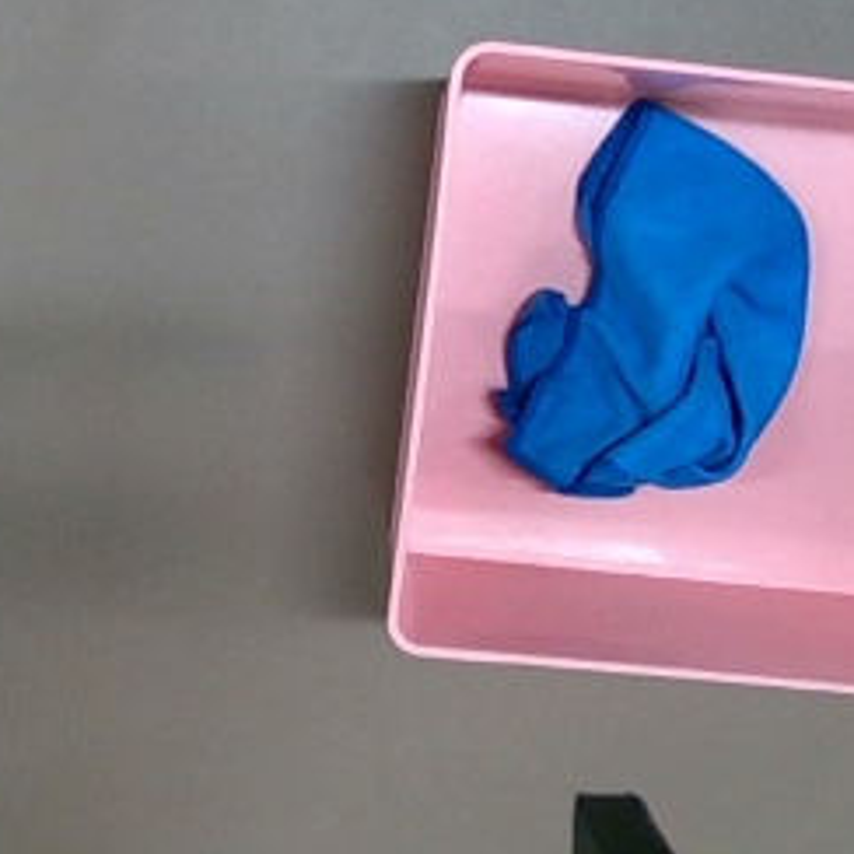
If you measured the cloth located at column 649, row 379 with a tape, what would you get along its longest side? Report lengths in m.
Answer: 0.166 meters
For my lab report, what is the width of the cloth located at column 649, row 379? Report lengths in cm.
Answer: 9.9 centimeters
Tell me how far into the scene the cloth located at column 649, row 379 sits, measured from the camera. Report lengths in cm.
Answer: 58.1 centimeters
